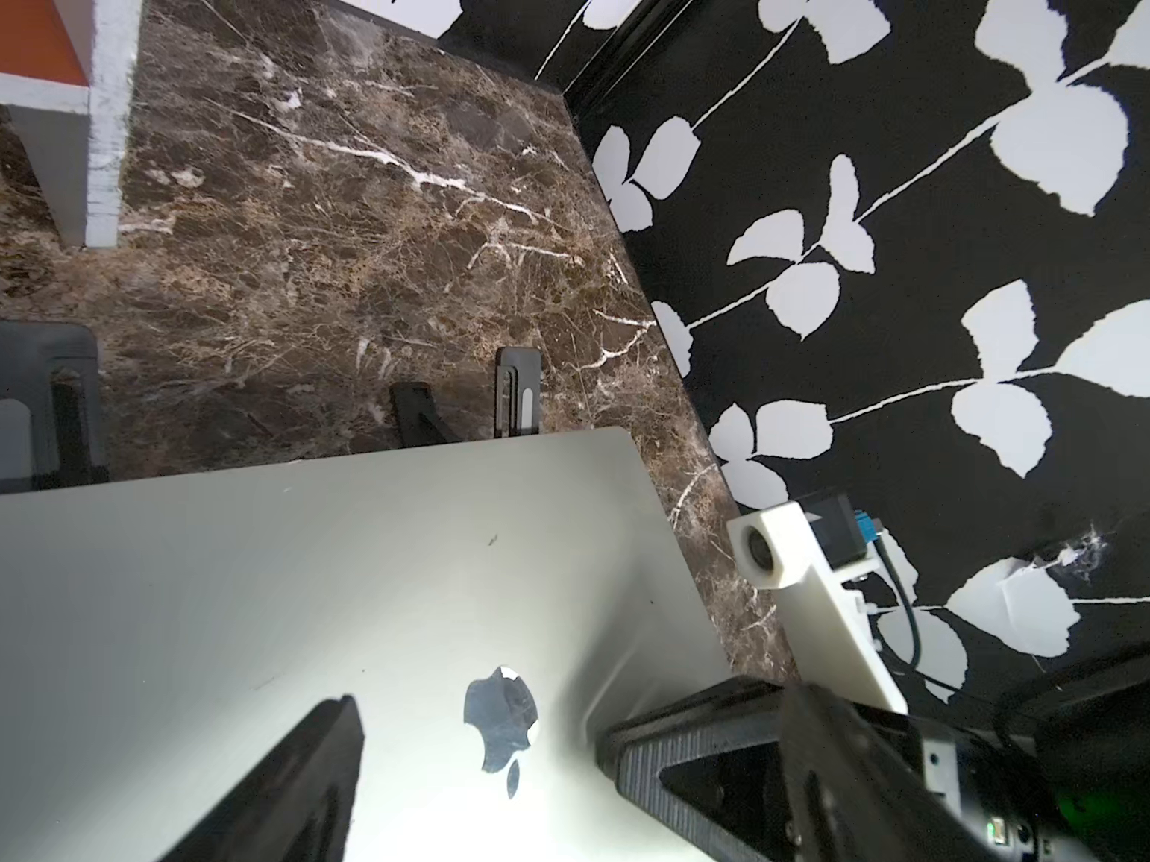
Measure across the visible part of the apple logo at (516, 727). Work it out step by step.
Actual size ~ 2.3 cm
Edges: (482, 741), (538, 719)
Size in the image = sqrt((538 - 482)**2 + (741 - 719)**2) = 60 px
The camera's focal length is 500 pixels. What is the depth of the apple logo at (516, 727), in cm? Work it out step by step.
Depth = focal length * actual size / size in the image = 500 * 2.3 / 60 = 19.2 cm
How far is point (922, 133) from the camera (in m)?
0.481
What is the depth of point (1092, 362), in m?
0.440
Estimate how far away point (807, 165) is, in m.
0.547
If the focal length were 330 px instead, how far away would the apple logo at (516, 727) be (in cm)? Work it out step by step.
Depth = focal length * actual size / size in the image = 330 * 2.3 / 60 = 12.6 cm
